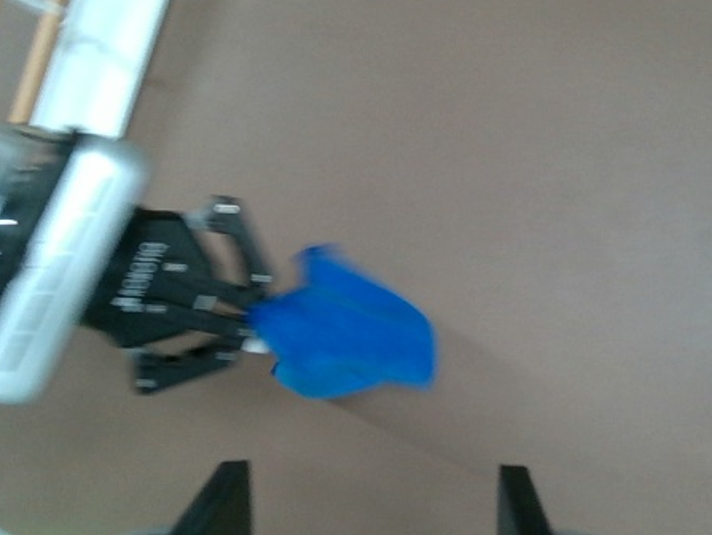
<question>How much more depth does the surface at (492, 476) have than the surface at (13, 218)? Tell me briefly.</question>
<answer>It's 240 millimeters farther away.</answer>
<question>What distance separates the surface at (13, 218) from the surface at (319, 158)? Tell me briefly.</question>
<answer>I get 347 millimeters.</answer>
<question>The surface at (311, 131) vs the surface at (644, 529): how much deeper into the scene is the first? Tell me briefly.</question>
<answer>Looks like 113 millimeters.</answer>
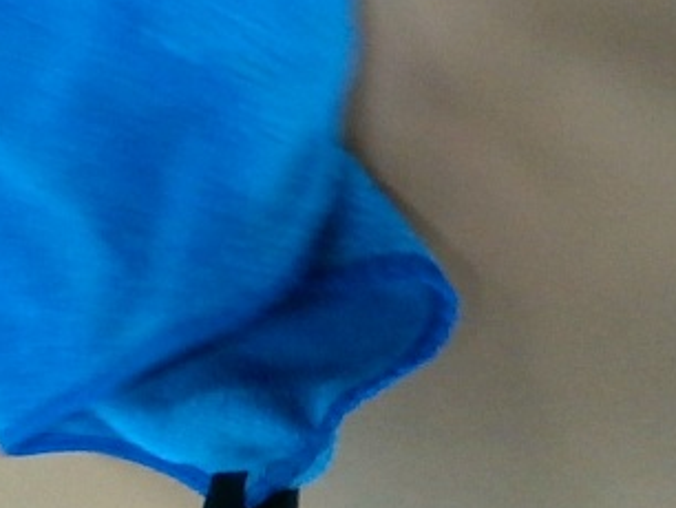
<question>How much more depth does the surface at (23, 484) have than the surface at (169, 7)? Tell me briefly.</question>
<answer>It's 103 millimeters farther away.</answer>
<question>What distance separates the surface at (352, 219) from the surface at (308, 438)? Tell me briefly.</question>
<answer>I get 44 millimeters.</answer>
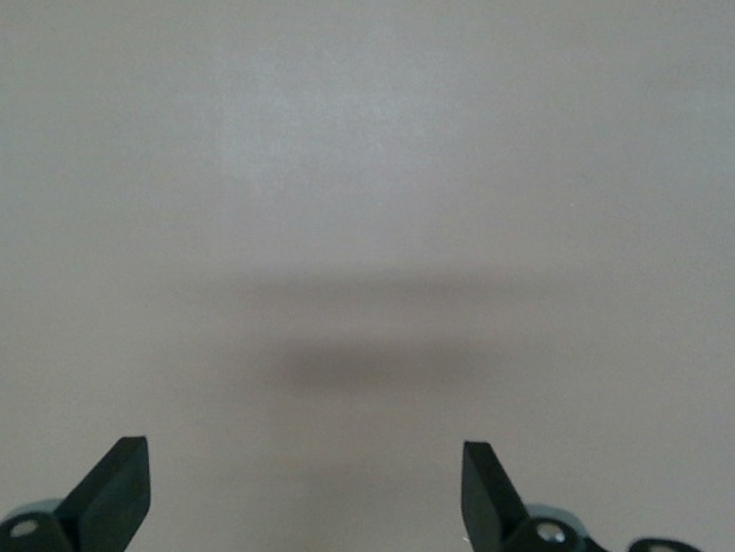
<question>What distance separates the surface at (611, 371) from the surface at (472, 293)? Tell me briefly.</question>
<answer>I get 177 millimeters.</answer>
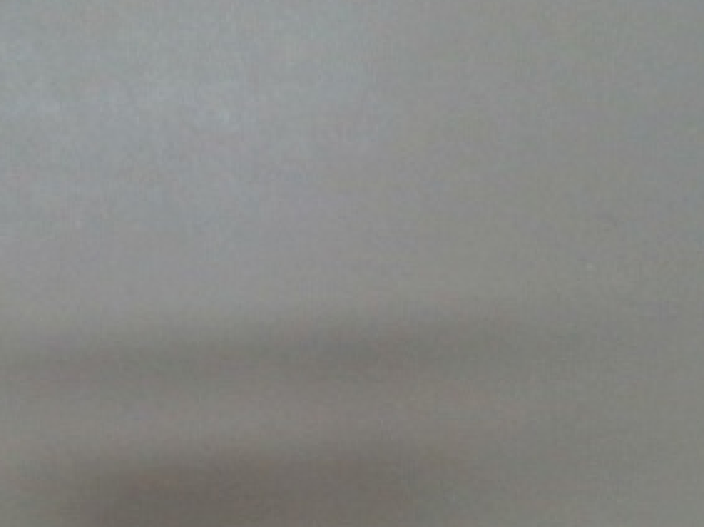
<question>What distance separates the surface at (528, 187) from the surface at (347, 274)? Tell me briefly.</question>
<answer>I get 112 millimeters.</answer>
